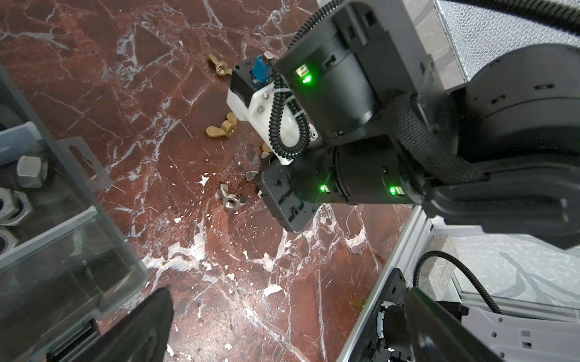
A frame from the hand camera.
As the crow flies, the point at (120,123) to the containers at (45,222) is 10.0 cm.
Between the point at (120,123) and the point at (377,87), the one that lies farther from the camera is the point at (120,123).
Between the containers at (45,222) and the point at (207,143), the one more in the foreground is the containers at (45,222).
